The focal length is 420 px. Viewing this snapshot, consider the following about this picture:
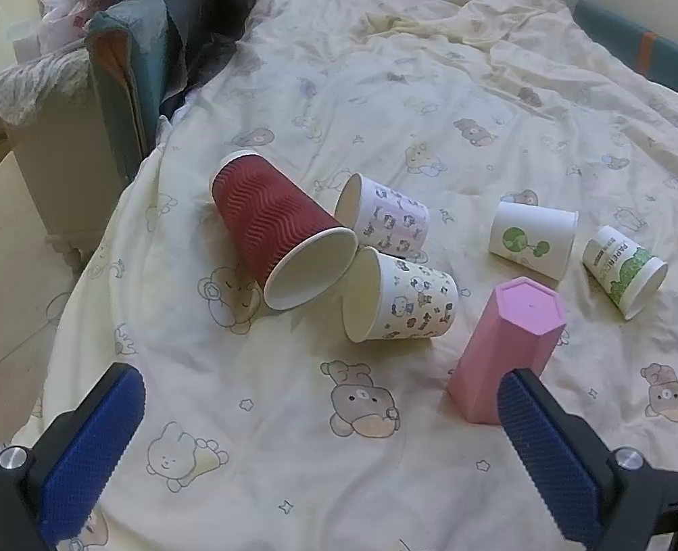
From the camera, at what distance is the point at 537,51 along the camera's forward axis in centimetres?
98.4

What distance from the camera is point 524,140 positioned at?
56.6 centimetres

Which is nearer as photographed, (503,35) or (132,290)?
(132,290)

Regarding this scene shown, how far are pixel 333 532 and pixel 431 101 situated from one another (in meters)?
0.65

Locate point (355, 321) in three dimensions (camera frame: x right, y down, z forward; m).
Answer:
(0.012, 0.034, 0.312)

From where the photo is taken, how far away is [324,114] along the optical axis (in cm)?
56.7

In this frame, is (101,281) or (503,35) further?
(503,35)

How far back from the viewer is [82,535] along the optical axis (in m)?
0.16

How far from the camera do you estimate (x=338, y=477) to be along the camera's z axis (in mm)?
238

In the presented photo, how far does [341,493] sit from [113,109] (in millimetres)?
548

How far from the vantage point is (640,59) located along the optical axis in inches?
38.91

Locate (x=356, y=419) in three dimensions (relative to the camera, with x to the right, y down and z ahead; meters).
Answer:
(0.013, 0.099, 0.275)

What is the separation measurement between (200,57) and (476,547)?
3.001ft

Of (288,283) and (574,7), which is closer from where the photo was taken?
(288,283)

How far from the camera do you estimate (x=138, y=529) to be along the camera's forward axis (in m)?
0.17

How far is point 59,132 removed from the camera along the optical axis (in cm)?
65.8

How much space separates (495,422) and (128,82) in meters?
0.56
